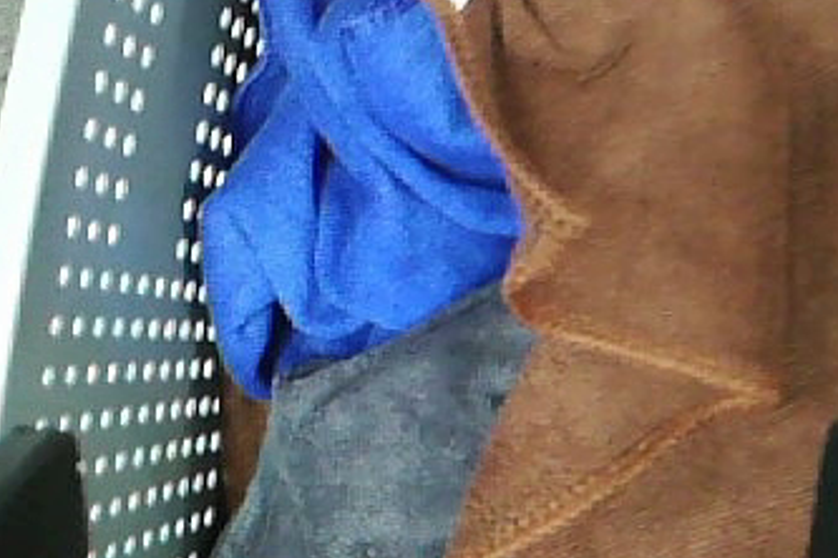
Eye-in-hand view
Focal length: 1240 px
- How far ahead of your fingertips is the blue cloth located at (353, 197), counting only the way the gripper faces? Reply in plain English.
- It's 190 mm.
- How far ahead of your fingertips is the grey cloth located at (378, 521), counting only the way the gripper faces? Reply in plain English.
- It's 135 mm.
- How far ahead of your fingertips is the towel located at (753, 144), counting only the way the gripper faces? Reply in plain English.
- It's 139 mm.
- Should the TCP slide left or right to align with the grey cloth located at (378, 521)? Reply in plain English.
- From what I can see, left.
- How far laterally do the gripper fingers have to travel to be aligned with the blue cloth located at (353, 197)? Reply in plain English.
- I'd say 21 mm to the left.
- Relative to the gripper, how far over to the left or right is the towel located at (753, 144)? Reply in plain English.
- About 65 mm to the right.
